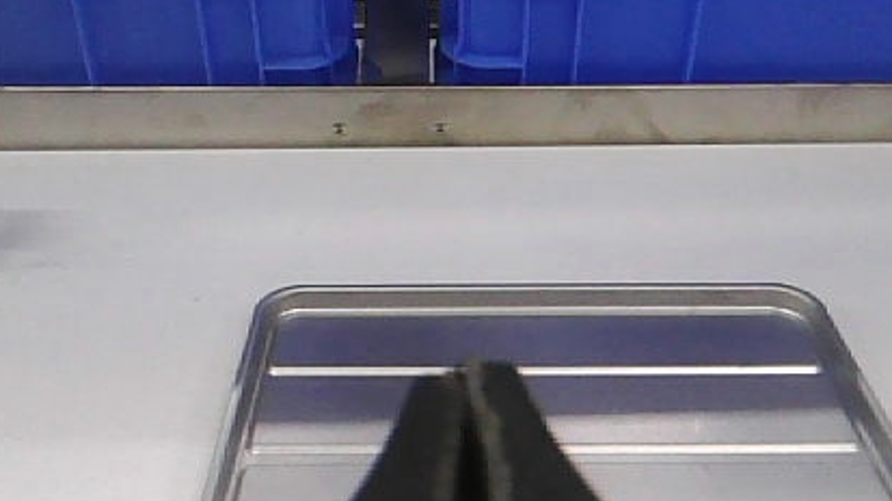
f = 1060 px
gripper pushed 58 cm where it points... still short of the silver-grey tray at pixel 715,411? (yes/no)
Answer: no
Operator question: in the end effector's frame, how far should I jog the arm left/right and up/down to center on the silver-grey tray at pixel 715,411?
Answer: right by 3.7 in, down by 6.1 in
